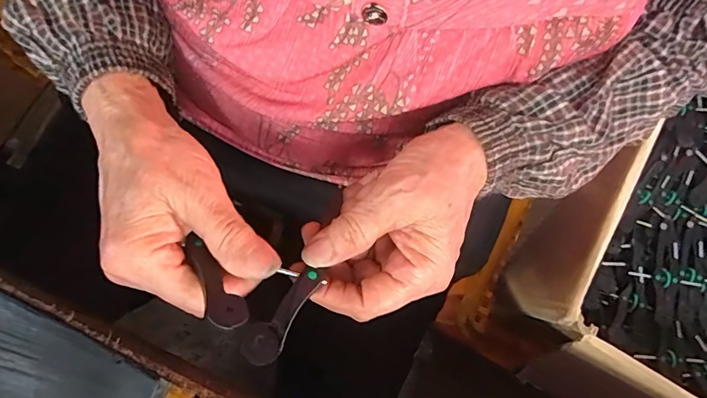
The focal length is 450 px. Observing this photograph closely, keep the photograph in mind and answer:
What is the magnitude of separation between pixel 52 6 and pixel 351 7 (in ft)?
0.573

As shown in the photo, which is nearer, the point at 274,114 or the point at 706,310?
the point at 274,114

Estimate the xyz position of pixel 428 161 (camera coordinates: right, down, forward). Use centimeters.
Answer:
(3.8, -1.9, 22.9)

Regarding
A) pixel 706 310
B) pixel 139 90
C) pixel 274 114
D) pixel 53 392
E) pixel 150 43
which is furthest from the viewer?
pixel 706 310

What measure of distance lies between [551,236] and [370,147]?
211 millimetres

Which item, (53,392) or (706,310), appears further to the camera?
(706,310)

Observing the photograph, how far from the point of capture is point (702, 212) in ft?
1.675

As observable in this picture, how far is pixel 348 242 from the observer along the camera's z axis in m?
0.226

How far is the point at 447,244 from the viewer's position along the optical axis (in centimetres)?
22.8

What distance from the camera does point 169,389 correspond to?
0.203 m

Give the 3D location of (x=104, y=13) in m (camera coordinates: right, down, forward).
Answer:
(-0.137, -0.102, 0.246)

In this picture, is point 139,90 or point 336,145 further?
point 336,145

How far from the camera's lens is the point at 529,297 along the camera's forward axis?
1.314ft

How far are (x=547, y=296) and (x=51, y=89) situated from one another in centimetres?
73.6

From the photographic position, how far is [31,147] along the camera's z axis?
66.2cm

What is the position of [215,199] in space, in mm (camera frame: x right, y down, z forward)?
(-65, 0, 211)

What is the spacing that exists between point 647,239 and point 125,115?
0.525 metres

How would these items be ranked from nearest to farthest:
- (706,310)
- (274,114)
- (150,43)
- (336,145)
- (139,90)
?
(139,90) < (150,43) < (274,114) < (336,145) < (706,310)

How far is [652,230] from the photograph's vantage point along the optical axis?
0.497 meters

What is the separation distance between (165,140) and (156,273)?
63mm

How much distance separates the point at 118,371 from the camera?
198 millimetres

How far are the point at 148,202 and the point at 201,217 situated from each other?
24mm

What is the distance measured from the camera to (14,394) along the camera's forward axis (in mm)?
196
